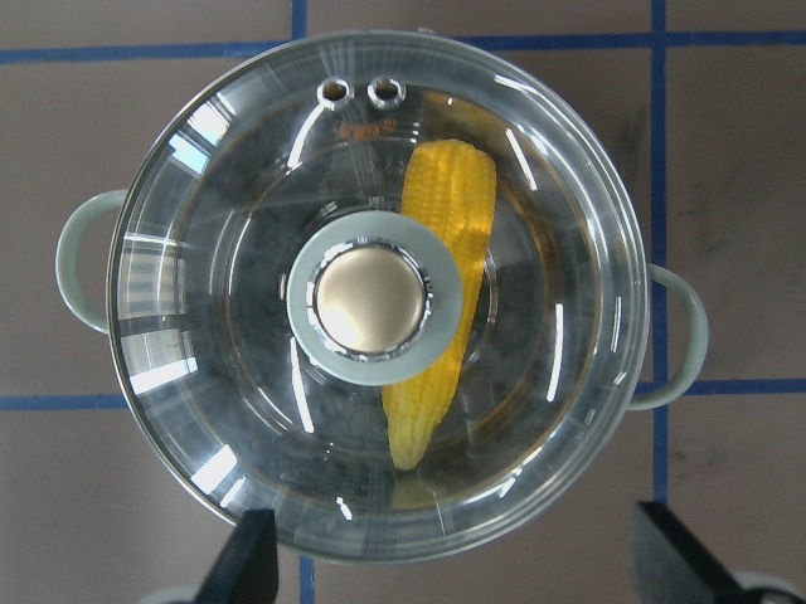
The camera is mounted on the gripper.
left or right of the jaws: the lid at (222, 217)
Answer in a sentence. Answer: I'd say left.
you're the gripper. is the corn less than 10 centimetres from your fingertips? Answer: no
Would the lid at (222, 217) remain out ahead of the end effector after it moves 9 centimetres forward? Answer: yes
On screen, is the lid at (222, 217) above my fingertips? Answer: Yes.
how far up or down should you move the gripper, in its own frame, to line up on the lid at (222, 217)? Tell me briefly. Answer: Estimate: 8.9 centimetres up.
